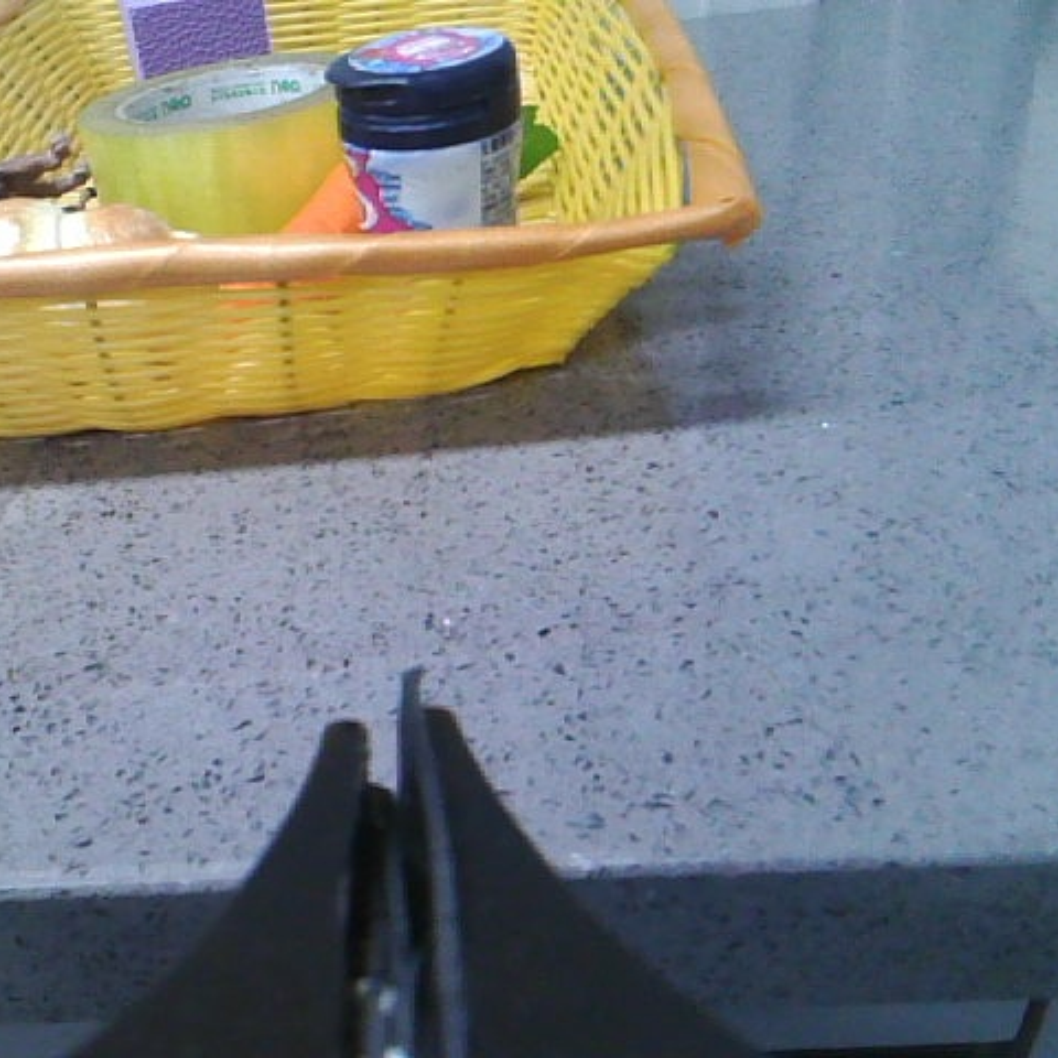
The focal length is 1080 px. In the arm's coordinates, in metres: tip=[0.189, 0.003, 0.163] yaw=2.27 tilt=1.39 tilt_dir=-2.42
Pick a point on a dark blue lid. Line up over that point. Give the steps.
Dark blue lid: at (428, 122)
Where the gripper would land: below the picture
Offset right in the picture ~ 0.015 m
Offset up in the picture ~ 0.195 m
Picture right, in the arm's axes = (cos(yaw), sin(yaw)) = (cos(2.27), sin(2.27)) = (-0.644, 0.765)
Picture up, in the arm's axes = (-sin(yaw), cos(yaw)) = (-0.765, -0.644)
Move = offset right * picture right + offset up * picture up = 0.015 * (-0.644, 0.765) + 0.195 * (-0.765, -0.644) = (-0.159, -0.114) m
New position = tip + move = (0.189, 0.003) + (-0.159, -0.114) = (0.030, -0.111) m
Length of the move = sqrt((-0.159)**2 + (-0.114)**2) = 0.196 m
Lined up already (within 0.02 m)? 0.196 >= 0.02, so no
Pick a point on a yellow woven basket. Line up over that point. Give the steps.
Yellow woven basket: at (228, 340)
Where the gripper would land: below the picture
Offset right in the picture ~ -0.041 m
Offset up in the picture ~ 0.166 m
Picture right, in the arm's axes = (cos(yaw), sin(yaw)) = (cos(2.27), sin(2.27)) = (-0.644, 0.765)
Picture up, in the arm's axes = (-sin(yaw), cos(yaw)) = (-0.765, -0.644)
Move = offset right * picture right + offset up * picture up = -0.041 * (-0.644, 0.765) + 0.166 * (-0.765, -0.644) = (-0.101, -0.138) m
New position = tip + move = (0.189, 0.003) + (-0.101, -0.138) = (0.088, -0.135) m
Length of the move = sqrt((-0.101)**2 + (-0.138)**2) = 0.171 m
Lined up already (within 0.02 m)? 0.171 >= 0.02, so no
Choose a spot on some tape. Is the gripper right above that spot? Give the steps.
Tape: at (208, 137)
Where the gripper would land: below the picture
Offset right in the picture ~ -0.055 m
Offset up in the picture ~ 0.286 m
Picture right, in the arm's axes = (cos(yaw), sin(yaw)) = (cos(2.27), sin(2.27)) = (-0.644, 0.765)
Picture up, in the arm's axes = (-sin(yaw), cos(yaw)) = (-0.765, -0.644)
Move = offset right * picture right + offset up * picture up = -0.055 * (-0.644, 0.765) + 0.286 * (-0.765, -0.644) = (-0.183, -0.226) m
New position = tip + move = (0.189, 0.003) + (-0.183, -0.226) = (0.006, -0.223) m
Length of the move = sqrt((-0.183)**2 + (-0.226)**2) = 0.291 m
Lined up (within 0.02 m)? 0.291 >= 0.02, so no
